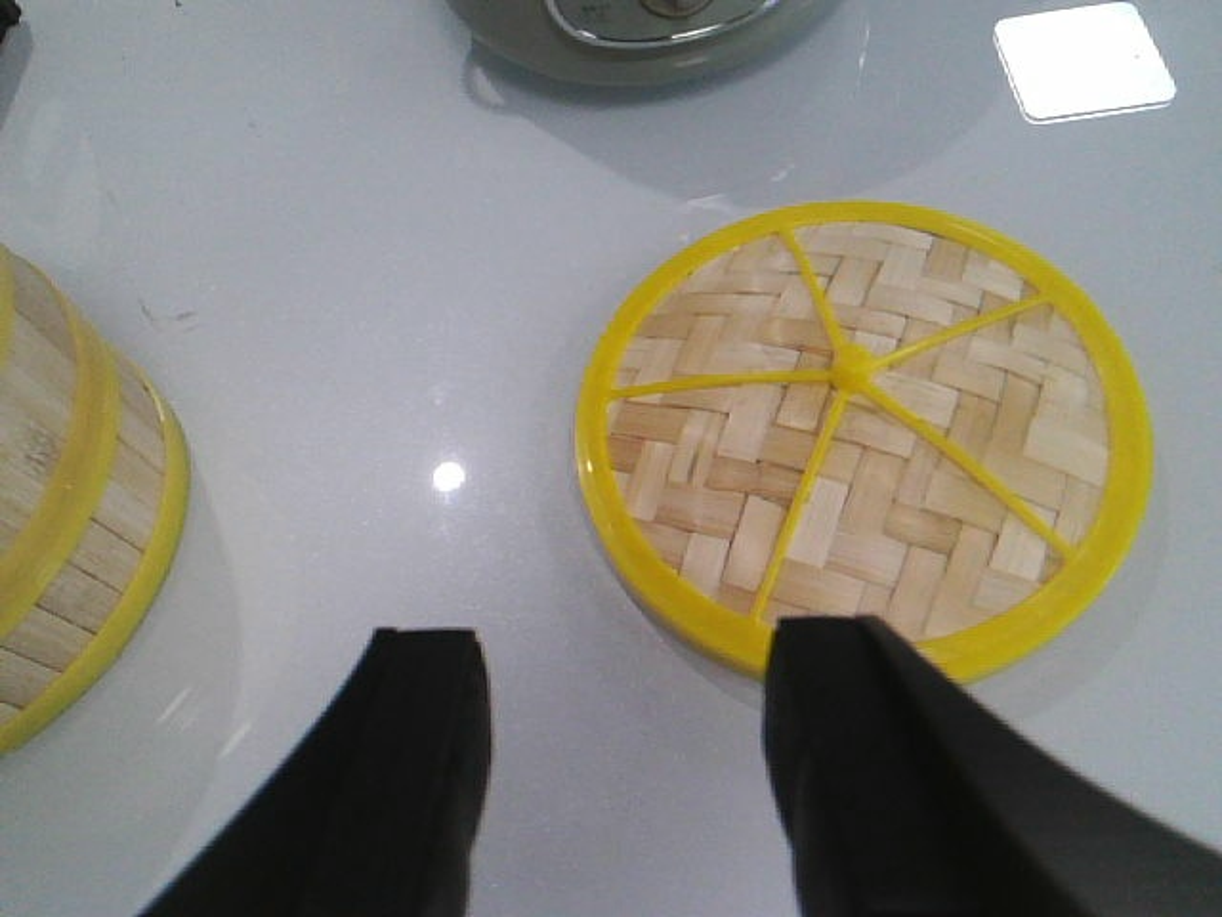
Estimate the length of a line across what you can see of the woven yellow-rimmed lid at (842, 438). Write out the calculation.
Real span ≈ 21.7 cm
Endpoints: (575, 433), (1150, 444)
Span in the image = √((1150 − 575)² + (444 − 433)²) = 575 px
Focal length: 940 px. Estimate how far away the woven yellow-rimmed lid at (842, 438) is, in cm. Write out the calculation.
Distance from the camera = focal length × real span ÷ span in the image = 940 × 21.7 ÷ 575 = 35.5 cm
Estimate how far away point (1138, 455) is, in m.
0.350
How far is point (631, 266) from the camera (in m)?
0.454
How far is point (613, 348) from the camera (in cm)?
40.4
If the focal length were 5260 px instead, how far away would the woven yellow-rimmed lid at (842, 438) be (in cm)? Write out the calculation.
Distance from the camera = focal length × real span ÷ span in the image = 5260 × 21.7 ÷ 575 = 198.5 cm
